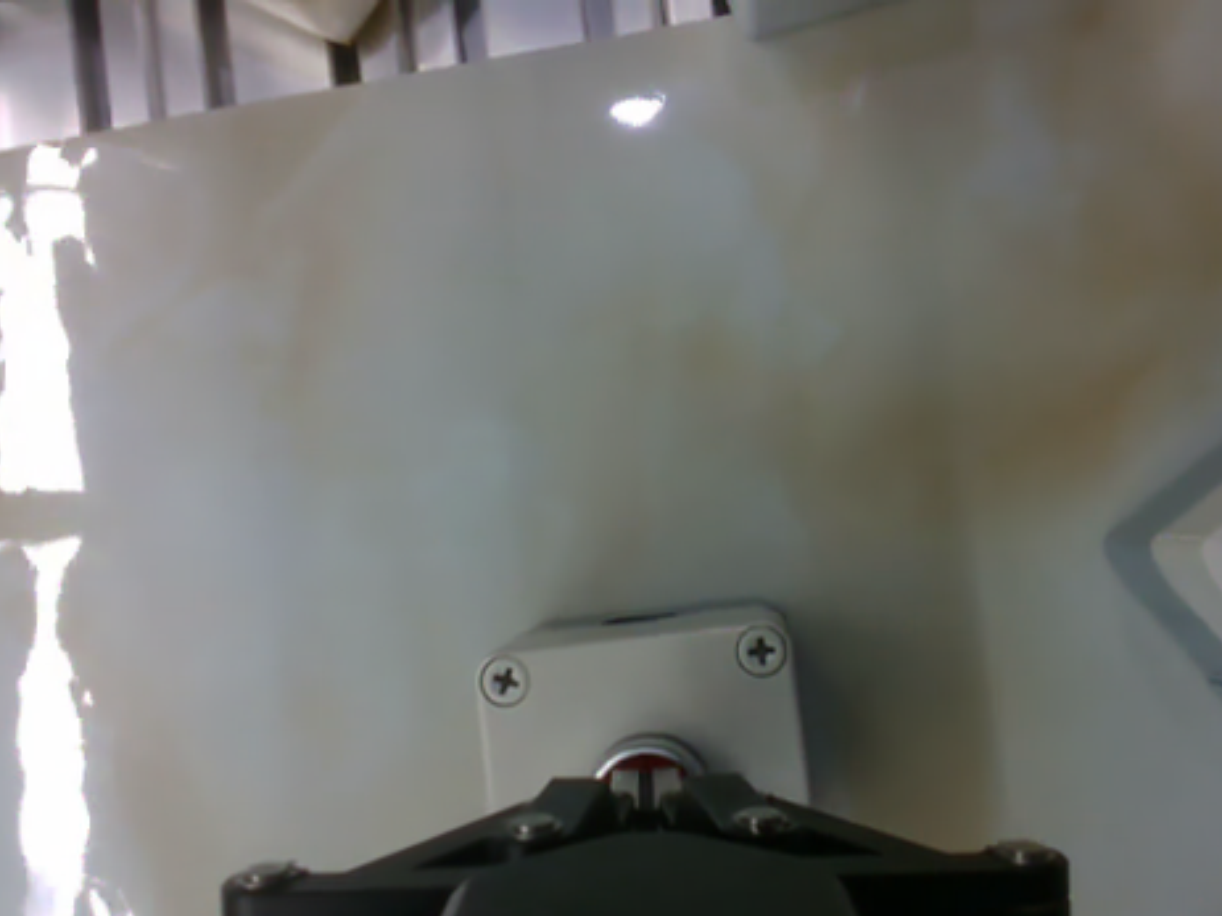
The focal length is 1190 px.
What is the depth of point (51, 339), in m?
0.37
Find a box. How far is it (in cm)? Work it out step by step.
Position in the image: (640, 692)
Endpoints: (477, 727), (798, 698)
Apparent size = √((798 − 477)² + (727 − 698)²) = 322 px
Real size ≈ 7.2 cm
Depth = focal length × real size / apparent size = 1190 × 7.2 / 322 = 26.6 cm
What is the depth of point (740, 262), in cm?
35.8
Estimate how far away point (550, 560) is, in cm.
35.5
